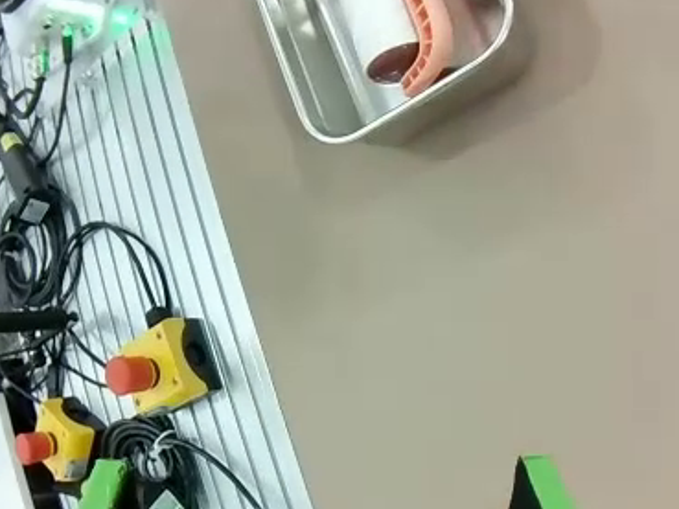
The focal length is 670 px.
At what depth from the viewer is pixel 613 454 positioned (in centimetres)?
30.3

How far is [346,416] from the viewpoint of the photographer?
392 millimetres

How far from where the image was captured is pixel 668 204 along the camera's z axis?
29.5 centimetres

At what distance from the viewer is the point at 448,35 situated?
0.314m

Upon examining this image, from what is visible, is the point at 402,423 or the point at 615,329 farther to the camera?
the point at 402,423

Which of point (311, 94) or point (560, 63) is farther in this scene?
point (311, 94)

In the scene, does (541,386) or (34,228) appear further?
(34,228)

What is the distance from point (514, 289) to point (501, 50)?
122 millimetres

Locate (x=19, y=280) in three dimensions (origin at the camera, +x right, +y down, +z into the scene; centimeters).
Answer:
(-44.4, 3.0, 85.0)

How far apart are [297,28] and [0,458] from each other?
77.8 centimetres

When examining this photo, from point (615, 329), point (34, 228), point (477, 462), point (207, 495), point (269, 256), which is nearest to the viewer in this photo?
point (615, 329)

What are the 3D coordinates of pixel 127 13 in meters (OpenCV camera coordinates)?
(-0.257, -0.297, 0.752)

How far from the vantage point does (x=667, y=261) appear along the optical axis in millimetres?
295

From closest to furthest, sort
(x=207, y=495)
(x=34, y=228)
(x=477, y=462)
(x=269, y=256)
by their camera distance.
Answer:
1. (x=477, y=462)
2. (x=269, y=256)
3. (x=207, y=495)
4. (x=34, y=228)

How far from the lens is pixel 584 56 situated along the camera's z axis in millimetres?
320

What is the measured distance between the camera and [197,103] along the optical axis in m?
0.474

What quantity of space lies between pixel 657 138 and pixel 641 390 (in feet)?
0.407

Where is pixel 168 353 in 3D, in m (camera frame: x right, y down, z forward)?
(-0.164, 0.094, 0.618)

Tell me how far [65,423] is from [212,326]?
24.5 centimetres

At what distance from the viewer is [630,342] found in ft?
0.993

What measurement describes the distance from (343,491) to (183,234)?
380 mm

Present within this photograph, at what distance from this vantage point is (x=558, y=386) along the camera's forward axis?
1.056ft

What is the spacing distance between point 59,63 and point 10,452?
534mm
